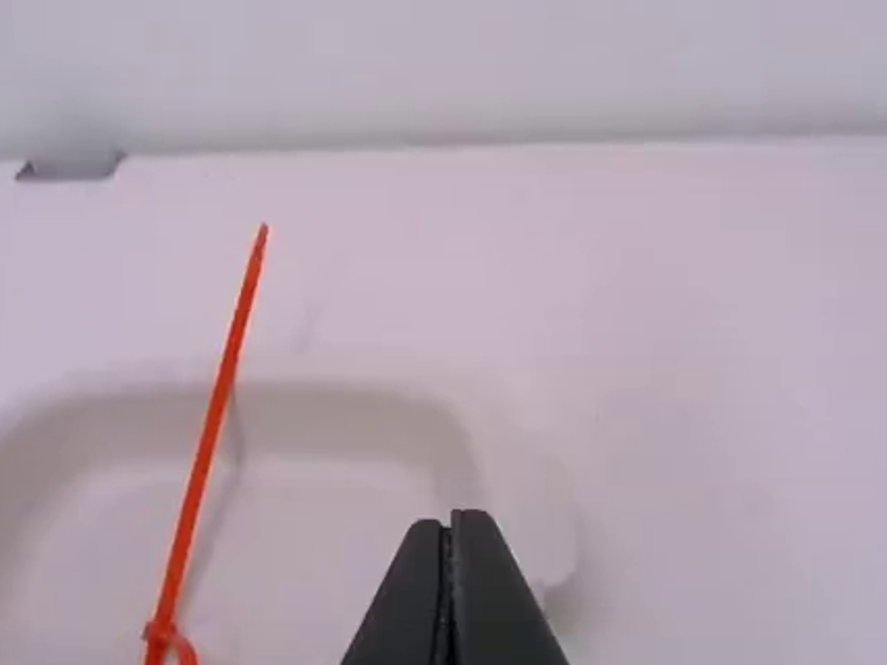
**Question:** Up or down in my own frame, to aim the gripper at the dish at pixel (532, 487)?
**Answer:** You'd move down.

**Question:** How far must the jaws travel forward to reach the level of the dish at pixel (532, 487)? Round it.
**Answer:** Around 15cm forward.

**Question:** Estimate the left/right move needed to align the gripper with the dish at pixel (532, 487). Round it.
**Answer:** That's 3cm right.

